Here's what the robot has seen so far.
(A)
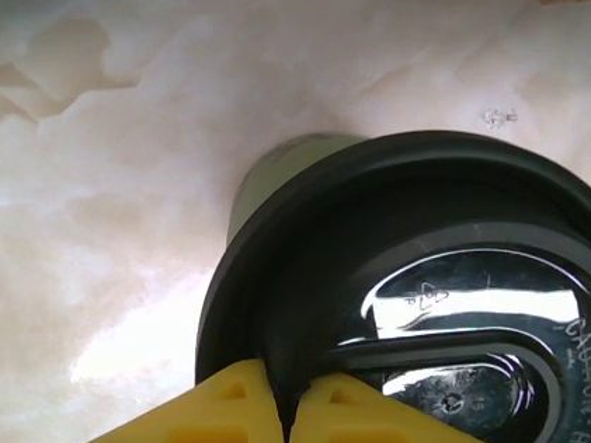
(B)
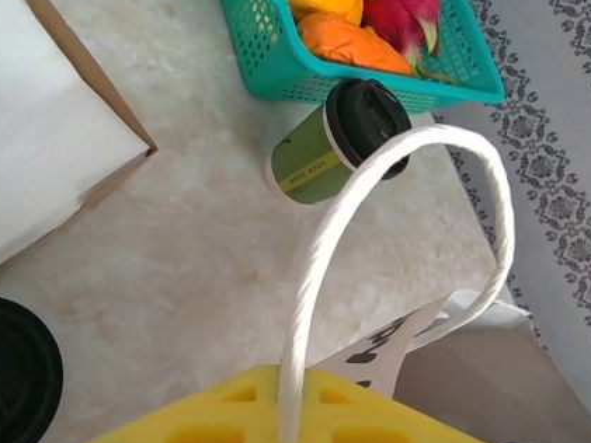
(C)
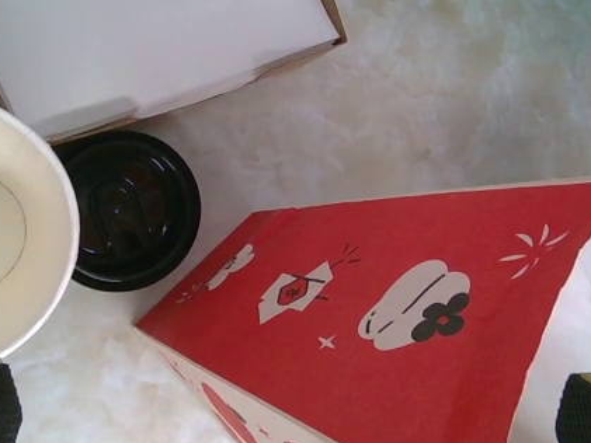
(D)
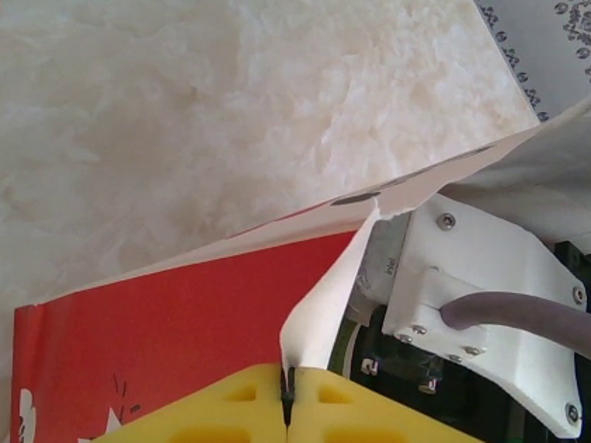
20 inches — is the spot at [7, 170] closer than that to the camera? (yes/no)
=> Yes.
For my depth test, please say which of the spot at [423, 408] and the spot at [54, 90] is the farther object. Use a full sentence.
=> Comparing how far the spot at [423, 408] and the spot at [54, 90] are from the camera, the farther is the spot at [54, 90].
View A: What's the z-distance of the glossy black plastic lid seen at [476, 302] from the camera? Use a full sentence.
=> The glossy black plastic lid seen at [476, 302] sits 3.5 inches from the camera.
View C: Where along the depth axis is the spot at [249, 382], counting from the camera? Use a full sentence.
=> The distance from the camera to the spot at [249, 382] is 8.0 inches.
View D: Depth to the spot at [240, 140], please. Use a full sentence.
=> The range from the camera to the spot at [240, 140] is 15.2 inches.
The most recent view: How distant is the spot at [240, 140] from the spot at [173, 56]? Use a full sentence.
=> The 3D distance between the spot at [173, 56] and the spot at [240, 140] comes to 2.9 inches.
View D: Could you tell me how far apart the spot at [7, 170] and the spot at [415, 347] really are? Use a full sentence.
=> The spot at [415, 347] lies at a distance from the spot at [7, 170] of about 9.4 inches.
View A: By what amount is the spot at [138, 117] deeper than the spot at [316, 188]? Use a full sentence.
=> Behind the spot at [316, 188], at a greater camera distance, sits the spot at [138, 117], by 3.8 inches.
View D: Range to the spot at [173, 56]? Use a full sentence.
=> The distance between the lens and the spot at [173, 56] is 14.3 inches.
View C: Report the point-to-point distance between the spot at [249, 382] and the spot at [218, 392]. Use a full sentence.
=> The estimated distance from the spot at [218, 392] to the spot at [249, 382] is 1.9 inches.
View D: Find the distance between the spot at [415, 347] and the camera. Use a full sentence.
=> From where the picture was taken, the spot at [415, 347] is about 6.3 inches away.
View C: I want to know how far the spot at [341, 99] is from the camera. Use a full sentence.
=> The spot at [341, 99] has a depth from the camera of 16.3 inches.
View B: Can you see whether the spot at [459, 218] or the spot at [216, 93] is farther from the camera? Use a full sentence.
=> Of the spot at [459, 218] and the spot at [216, 93], the more distant from the viewpoint is the spot at [459, 218].
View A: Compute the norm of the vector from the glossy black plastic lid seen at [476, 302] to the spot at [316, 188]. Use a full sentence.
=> The Euclidean distance from the glossy black plastic lid seen at [476, 302] to the spot at [316, 188] measures 1.2 inches.
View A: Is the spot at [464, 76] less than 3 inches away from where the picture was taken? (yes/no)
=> No.
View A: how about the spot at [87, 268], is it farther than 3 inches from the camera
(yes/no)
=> Yes.
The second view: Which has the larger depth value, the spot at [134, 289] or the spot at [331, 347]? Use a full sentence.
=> Given the spot at [134, 289] and the spot at [331, 347], the farther one from the lens is the spot at [331, 347].
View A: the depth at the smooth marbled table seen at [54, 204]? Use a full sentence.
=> The smooth marbled table seen at [54, 204] appears at a camera distance of 7.3 inches.
